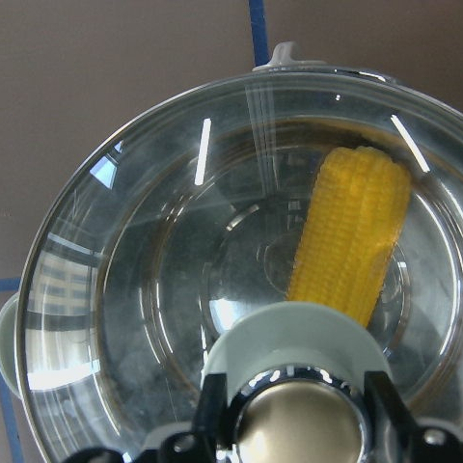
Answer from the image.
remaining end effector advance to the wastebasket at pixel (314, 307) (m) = Not in frame
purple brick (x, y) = Not in this picture
